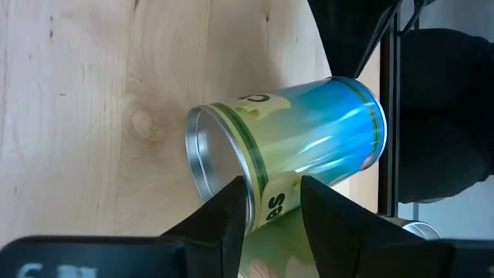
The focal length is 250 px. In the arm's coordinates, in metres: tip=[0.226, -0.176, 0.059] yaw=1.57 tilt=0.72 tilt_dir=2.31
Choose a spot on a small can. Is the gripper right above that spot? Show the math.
Small can: at (304, 130)
Going straight down, the gripper lands at: (272, 185)
Error right in the image ≈ 0.013 m
Error up in the image ≈ 0.025 m
Image right, in the arm's axes = (cos(yaw), sin(yaw)) = (cos(1.57), sin(1.57)) = (0.001, 1.000)
Image up, in the arm's axes = (-sin(yaw), cos(yaw)) = (-1.000, 0.001)
Move = error right × image right + error up × image up = 0.013 × (0.001, 1.000) + 0.025 × (-1.000, 0.001) = (-0.025, 0.013) m
New position = tip + move = (0.226, -0.176) + (-0.025, 0.013) = (0.201, -0.163) m
Length of the move = √((-0.025)² + 0.013²) = 0.028 m
Lined up (within 0.02 m)? 0.028 ≥ 0.02, so no
